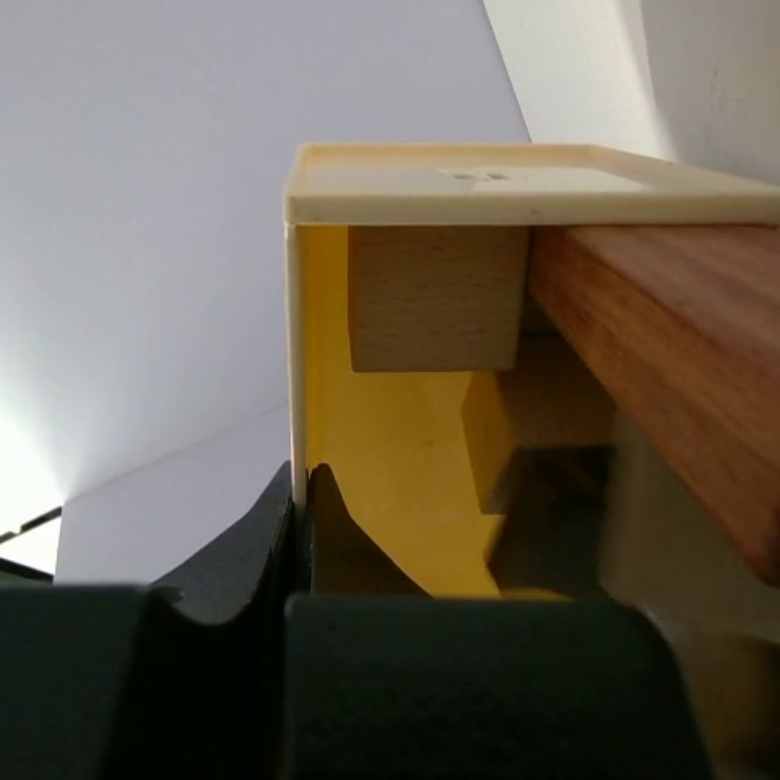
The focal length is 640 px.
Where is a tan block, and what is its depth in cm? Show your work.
Position in the image: (433, 293)
Endpoints: (348, 299), (522, 299)
Size in the image = 522 - 348 = 174 px
True size ≈ 3.4 cm
Depth = focal length · true size / size in the image = 640 · 3.4 / 174 = 12.5 cm
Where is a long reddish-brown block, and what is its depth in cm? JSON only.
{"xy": [701, 366], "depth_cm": 7.1}
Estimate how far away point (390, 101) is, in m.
0.541
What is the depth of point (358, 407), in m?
0.184
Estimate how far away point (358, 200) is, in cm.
9.7
